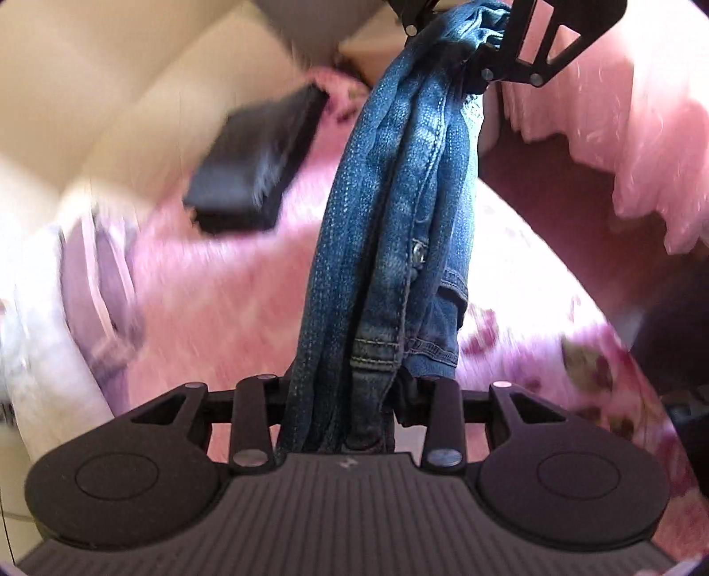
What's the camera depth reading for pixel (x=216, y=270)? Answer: Measured from the camera, pixel (x=216, y=270) is 60.9 centimeters away.
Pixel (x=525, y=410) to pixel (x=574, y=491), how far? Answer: The actual distance between pixel (x=525, y=410) and pixel (x=574, y=491) is close to 3.8 centimeters.
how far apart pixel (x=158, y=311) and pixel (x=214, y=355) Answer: The straight-line distance between pixel (x=158, y=311) and pixel (x=214, y=355) is 27.2 centimeters.
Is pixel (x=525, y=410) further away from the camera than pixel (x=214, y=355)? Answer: No
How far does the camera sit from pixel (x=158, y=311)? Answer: As far as I can tell, pixel (x=158, y=311) is 67.9 centimeters from the camera.
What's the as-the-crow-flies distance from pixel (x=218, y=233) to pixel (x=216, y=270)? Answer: Between pixel (x=218, y=233) and pixel (x=216, y=270), the distance is 8.7 centimeters.
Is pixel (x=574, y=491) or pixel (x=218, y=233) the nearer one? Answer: In this photo, of pixel (x=574, y=491) and pixel (x=218, y=233), the one closer to the camera is pixel (x=574, y=491).
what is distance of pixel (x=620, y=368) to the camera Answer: As far as I can tell, pixel (x=620, y=368) is 25.0 centimeters from the camera.
